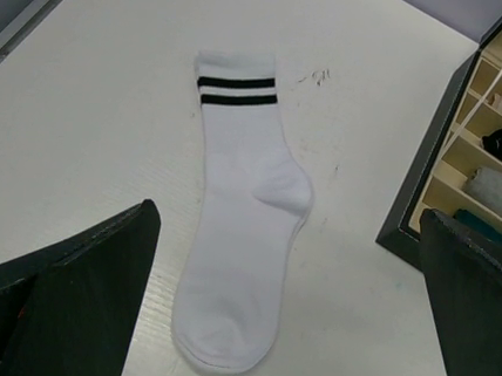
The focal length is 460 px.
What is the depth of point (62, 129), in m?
0.372
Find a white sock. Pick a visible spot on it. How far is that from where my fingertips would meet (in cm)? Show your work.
Where the fingertips would meet: pixel (287, 217), depth: about 14.9 cm
White sock: pixel (258, 191), depth: about 39.8 cm
Ahead = object depth - fingertip depth = 39.8 - 14.9 = 24.9 cm
Right of the fingertips: about -3.5 cm
Down from the fingertips: about 0.8 cm
Distance = sqrt(ahead^2 + right^2 + down^2) = sqrt(24.9^2 + (-3.5)^2 + 0.8^2) = 25.2 cm
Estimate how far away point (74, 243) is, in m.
0.107
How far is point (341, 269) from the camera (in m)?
0.399
